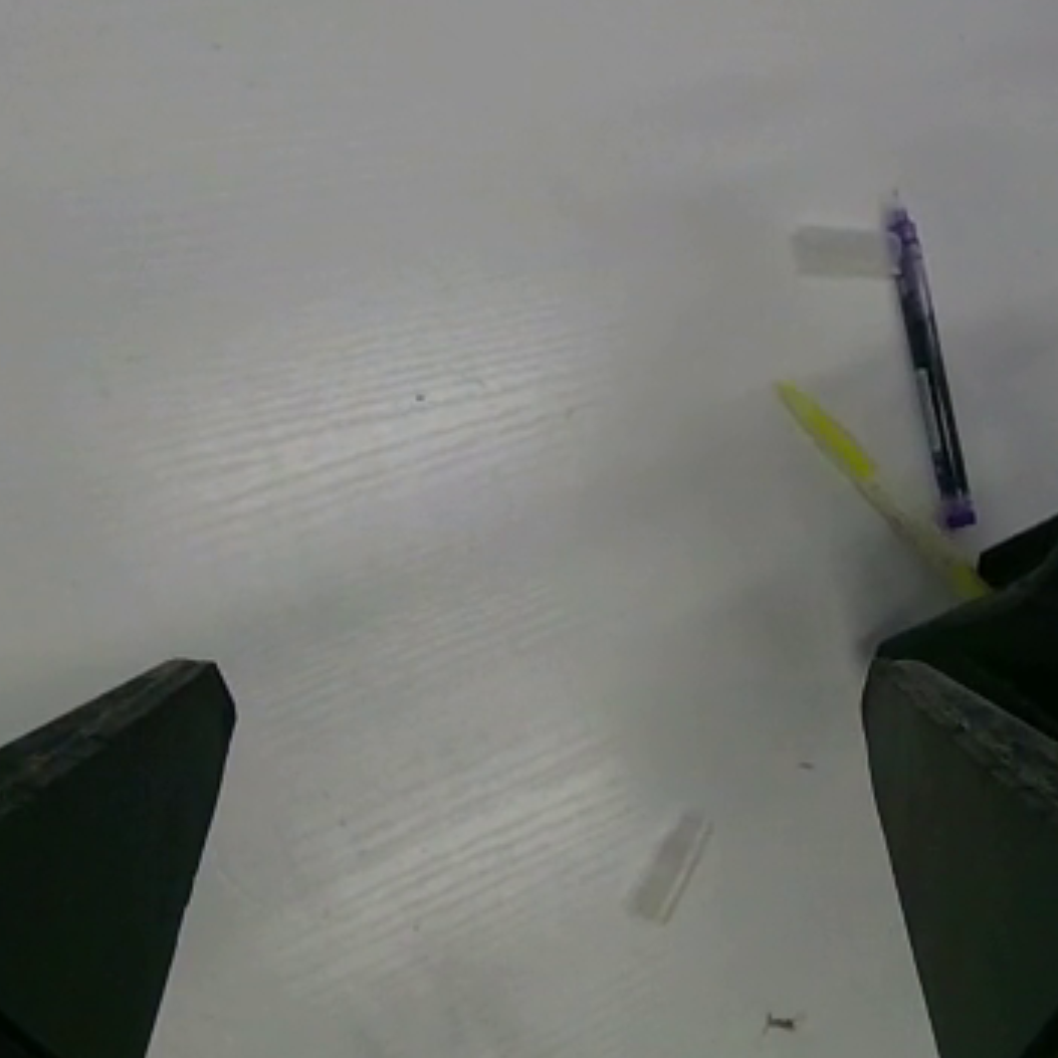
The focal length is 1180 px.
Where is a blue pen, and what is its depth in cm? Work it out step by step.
Location: (902, 242)
Endpoints: (895, 206), (959, 525)
Apparent span = √((959 − 895)² + (525 − 206)²) = 325 px
True span ≈ 11.6 cm
Distance from the camera = focal length × true span ÷ apparent span = 1180 × 11.6 ÷ 325 = 42.1 cm
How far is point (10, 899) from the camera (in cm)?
9.7
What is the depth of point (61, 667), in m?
0.274
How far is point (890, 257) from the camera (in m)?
0.419
